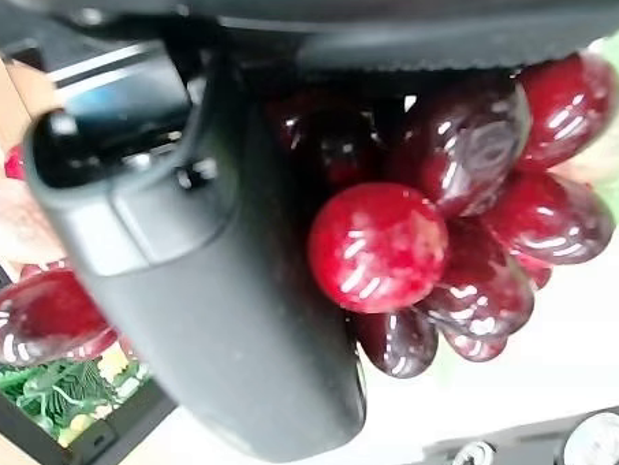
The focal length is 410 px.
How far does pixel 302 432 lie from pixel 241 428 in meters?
0.014

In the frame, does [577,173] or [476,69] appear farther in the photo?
[577,173]

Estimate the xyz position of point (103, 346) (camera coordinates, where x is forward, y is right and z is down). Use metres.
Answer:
(0.105, -0.051, 0.028)

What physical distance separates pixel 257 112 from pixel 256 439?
0.060 metres

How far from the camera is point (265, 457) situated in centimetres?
8.6

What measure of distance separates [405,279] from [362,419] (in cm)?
4.6

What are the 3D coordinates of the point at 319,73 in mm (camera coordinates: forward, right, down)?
(61, 1, -24)

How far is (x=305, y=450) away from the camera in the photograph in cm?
8.8

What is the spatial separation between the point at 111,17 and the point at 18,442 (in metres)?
0.327

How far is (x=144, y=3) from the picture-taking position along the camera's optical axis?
4.6cm

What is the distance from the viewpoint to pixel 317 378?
0.078m

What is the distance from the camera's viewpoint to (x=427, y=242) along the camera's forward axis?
0.067m

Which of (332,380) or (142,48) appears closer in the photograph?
(142,48)

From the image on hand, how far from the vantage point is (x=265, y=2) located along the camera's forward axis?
0.150 ft

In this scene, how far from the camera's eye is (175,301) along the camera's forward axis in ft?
0.189

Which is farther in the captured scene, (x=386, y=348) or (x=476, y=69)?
(x=386, y=348)

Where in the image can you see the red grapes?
(433, 227)

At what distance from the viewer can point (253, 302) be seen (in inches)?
2.44
